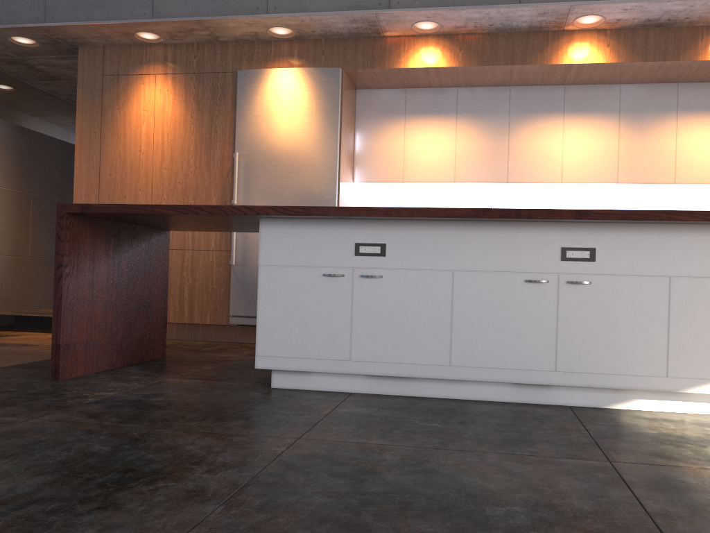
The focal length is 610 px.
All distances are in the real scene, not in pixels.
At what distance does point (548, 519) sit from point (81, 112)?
574 centimetres

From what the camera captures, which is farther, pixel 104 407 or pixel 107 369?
pixel 107 369

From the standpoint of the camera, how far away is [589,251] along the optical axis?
300 cm

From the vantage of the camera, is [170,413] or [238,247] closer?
[170,413]

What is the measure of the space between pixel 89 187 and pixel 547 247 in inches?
178

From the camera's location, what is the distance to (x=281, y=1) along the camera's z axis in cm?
496

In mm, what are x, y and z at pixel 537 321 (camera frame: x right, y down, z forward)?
(772, 206, 3040)

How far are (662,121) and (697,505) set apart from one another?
4.59 meters

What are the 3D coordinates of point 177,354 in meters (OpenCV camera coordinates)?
(-1.52, 0.56, 4.56)

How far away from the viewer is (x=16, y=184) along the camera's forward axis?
6551mm

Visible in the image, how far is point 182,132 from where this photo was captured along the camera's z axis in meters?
5.61

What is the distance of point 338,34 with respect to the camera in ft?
17.4

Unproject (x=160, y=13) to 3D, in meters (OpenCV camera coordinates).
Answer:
(-1.84, -2.22, 5.13)

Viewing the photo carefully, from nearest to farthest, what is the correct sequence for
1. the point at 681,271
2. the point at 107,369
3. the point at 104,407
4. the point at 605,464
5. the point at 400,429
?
the point at 605,464 → the point at 400,429 → the point at 104,407 → the point at 681,271 → the point at 107,369

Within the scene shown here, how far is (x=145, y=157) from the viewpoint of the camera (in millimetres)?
5663

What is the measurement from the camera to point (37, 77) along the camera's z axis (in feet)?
22.1

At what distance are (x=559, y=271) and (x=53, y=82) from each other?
20.9 feet

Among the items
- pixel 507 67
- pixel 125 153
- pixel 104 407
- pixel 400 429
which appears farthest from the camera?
pixel 125 153

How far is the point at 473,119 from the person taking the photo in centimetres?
573

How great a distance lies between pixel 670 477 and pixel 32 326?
19.1ft

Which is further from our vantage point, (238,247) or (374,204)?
(374,204)

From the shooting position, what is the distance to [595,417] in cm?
281

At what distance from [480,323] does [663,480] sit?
4.27ft
